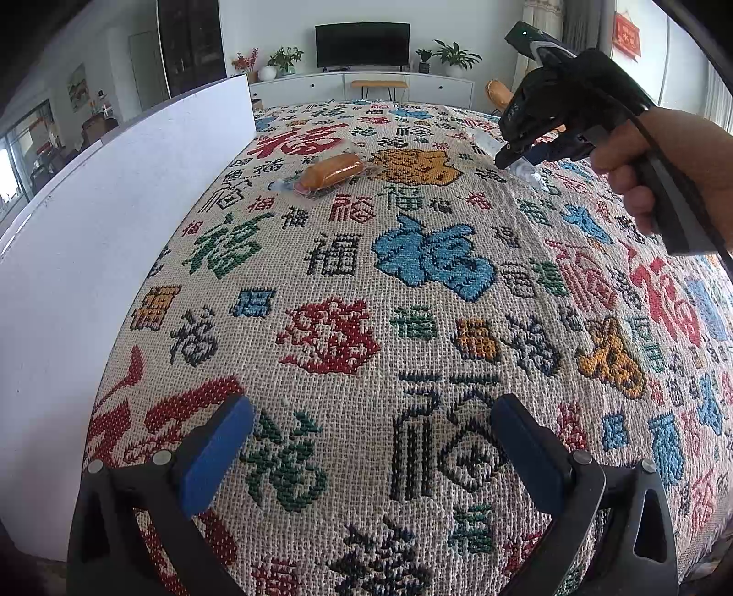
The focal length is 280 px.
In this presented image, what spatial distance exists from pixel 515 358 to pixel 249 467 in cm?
12.7

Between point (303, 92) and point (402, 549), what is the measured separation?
2.926 m

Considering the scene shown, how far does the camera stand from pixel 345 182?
216 millimetres

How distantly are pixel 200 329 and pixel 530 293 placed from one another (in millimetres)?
186

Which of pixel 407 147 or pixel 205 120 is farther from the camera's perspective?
pixel 407 147

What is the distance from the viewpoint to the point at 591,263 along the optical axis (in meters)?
0.164

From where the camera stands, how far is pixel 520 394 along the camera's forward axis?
0.363 ft

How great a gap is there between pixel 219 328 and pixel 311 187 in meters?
0.130

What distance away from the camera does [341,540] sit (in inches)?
3.08

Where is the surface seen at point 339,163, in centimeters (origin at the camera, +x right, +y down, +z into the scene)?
(-2.5, -12.2, 20.3)

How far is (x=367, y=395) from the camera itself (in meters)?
0.113

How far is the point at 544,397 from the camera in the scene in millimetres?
109

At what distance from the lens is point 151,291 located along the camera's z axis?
0.148m

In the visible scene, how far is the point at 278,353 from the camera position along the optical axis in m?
0.125

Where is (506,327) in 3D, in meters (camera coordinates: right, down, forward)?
(0.069, 0.006, 0.132)

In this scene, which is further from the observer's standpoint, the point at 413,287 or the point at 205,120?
the point at 205,120

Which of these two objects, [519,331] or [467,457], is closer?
[467,457]

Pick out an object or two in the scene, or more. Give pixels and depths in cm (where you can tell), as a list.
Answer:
- white cabinet [330,88]: 193.1 cm
- dark television [361,45]
- woven cloth [349,275]: 15.2 cm
- white board [91,239]
